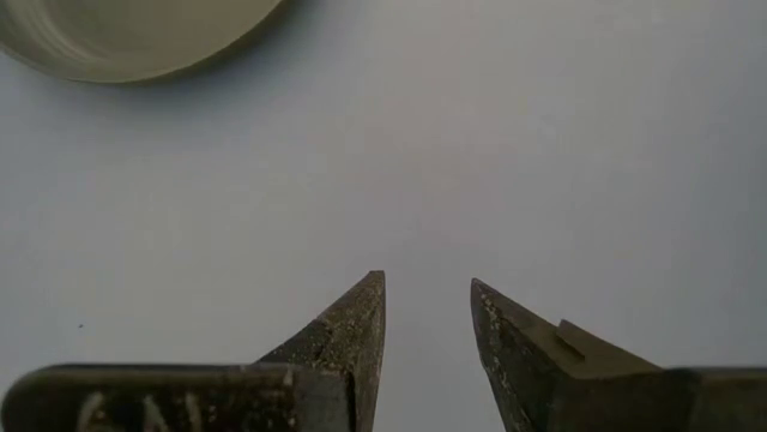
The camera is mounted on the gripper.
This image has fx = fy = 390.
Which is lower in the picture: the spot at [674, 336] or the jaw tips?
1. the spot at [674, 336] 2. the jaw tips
1
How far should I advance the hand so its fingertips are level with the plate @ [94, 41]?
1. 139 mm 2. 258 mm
1
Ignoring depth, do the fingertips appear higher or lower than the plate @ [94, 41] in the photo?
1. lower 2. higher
1
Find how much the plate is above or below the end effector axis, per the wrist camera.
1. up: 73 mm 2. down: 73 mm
1
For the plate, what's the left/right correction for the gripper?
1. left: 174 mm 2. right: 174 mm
1
